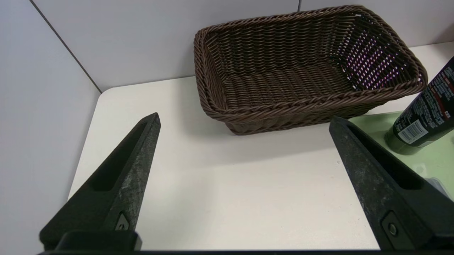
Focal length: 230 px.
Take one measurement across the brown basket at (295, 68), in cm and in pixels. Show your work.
Actual span ≈ 29.9 cm
Edges: (197, 84), (412, 53)
Span in the image = √((412 - 197)² + (84 - 53)²) = 217 px
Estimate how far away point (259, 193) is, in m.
0.321
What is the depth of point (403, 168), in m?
0.081
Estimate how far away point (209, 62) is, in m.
0.376
